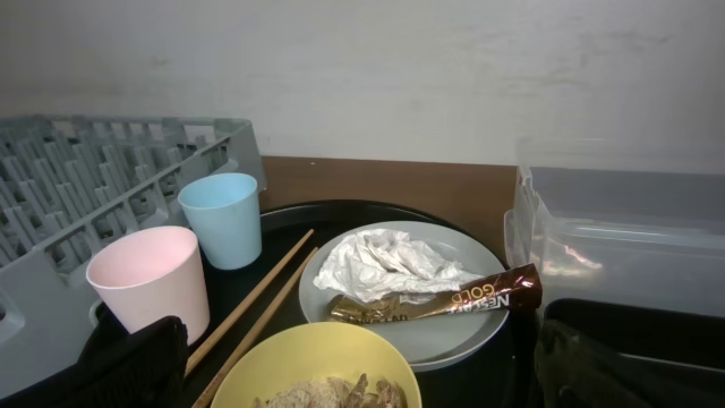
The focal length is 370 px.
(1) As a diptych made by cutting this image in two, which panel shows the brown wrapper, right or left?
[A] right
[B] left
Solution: [A]
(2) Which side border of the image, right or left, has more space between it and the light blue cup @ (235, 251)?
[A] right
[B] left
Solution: [A]
